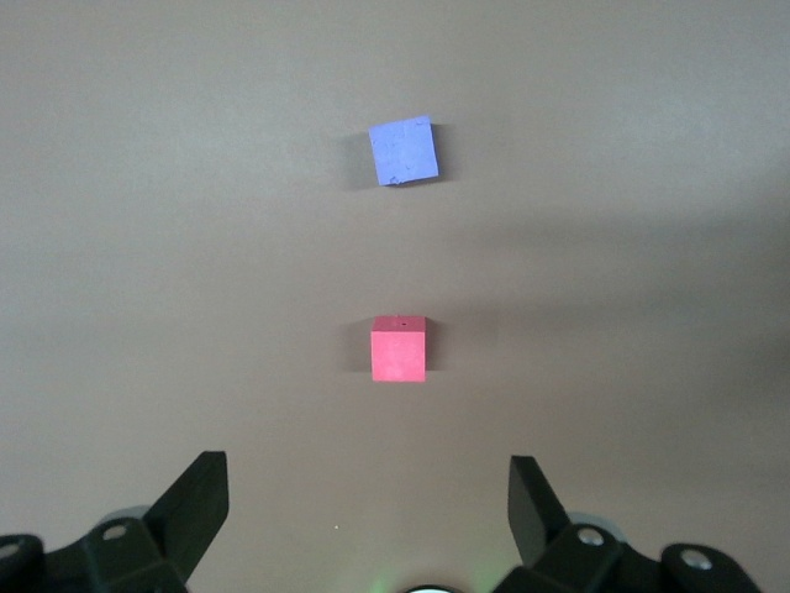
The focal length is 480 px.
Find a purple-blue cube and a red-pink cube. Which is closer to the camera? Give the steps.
Purple-blue cube: at (404, 155), depth: about 48.0 cm
Red-pink cube: at (396, 336), depth: about 52.9 cm
Compare the depths: 48.0 < 52.9
Closer: purple-blue cube
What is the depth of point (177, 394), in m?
0.616
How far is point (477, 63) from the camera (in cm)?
51.2
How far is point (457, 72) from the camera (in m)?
0.514
